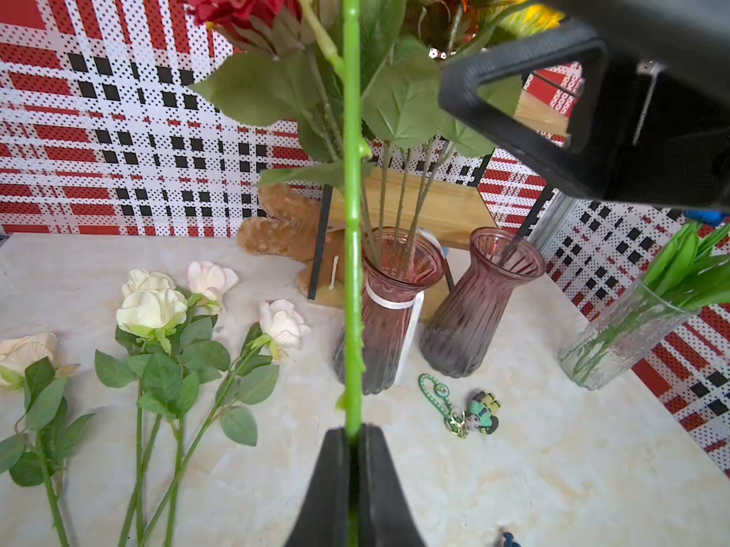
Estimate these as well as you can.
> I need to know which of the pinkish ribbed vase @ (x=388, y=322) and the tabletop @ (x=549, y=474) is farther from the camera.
The tabletop.
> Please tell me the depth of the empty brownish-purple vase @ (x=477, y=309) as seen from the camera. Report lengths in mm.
Approx. 429 millimeters.
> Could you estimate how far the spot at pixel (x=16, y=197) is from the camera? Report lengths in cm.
Approx. 51.0 centimeters.
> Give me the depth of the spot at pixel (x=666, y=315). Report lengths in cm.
Approx. 43.8 centimeters.
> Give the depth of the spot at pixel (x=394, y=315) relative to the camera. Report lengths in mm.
Approx. 366 millimeters.
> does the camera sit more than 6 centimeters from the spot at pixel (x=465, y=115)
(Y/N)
Y.
